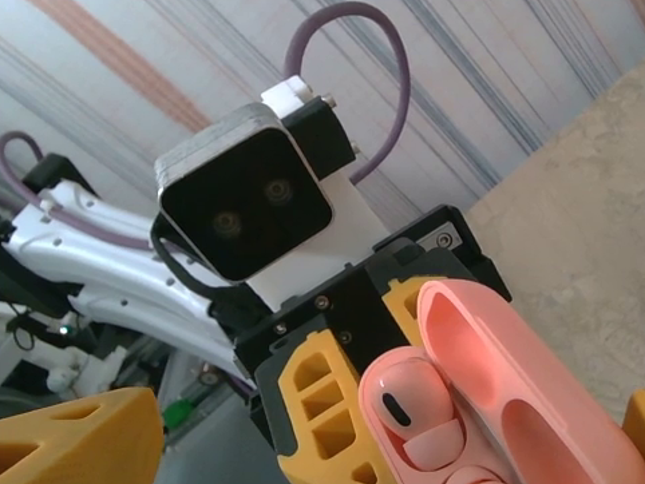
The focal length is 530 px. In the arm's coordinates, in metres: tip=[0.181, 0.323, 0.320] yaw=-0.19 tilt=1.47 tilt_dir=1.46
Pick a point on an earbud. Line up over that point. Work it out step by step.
Earbud: at (411, 400)
Where the gripper would land: (417, 433)
Gap right in the image ≈ 0.001 m
Gap up in the image ≈ 0.005 m
Image right, in the arm's axes = (cos(yaw), sin(yaw)) = (cos(-0.19), sin(-0.19)) = (0.982, -0.189)
Image up, in the arm's axes = (-sin(yaw), cos(yaw)) = (0.189, 0.982)
Move = gap right × image right + gap up × image up = 0.001 × (0.982, -0.189) + 0.005 × (0.189, 0.982) = (0.002, 0.005) m
New position = tip + move = (0.181, 0.323) + (0.002, 0.005) = (0.183, 0.328) m
Length of the move = √(0.002² + 0.005²) = 0.005 m
Lined up to begin with (within 0.02 m)? 0.005 < 0.02, so yes
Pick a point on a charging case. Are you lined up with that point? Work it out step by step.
Charging case: at (537, 429)
Where the gripper would land: (417, 433)
Gap right in the image ≈ 0.022 m
Gap up in the image ≈ -0.007 m
Image right, in the arm's axes = (cos(yaw), sin(yaw)) = (cos(-0.19), sin(-0.19)) = (0.982, -0.189)
Image up, in the arm's axes = (-sin(yaw), cos(yaw)) = (0.189, 0.982)
Move = gap right × image right + gap up × image up = 0.022 × (0.982, -0.189) + (-0.007) × (0.189, 0.982) = (0.020, -0.011) m
New position = tip + move = (0.181, 0.323) + (0.020, -0.011) = (0.201, 0.312) m
Length of the move = √(0.020² + (-0.011)²) = 0.023 m
Lined up (within 0.02 m)? 0.023 ≥ 0.02, so no
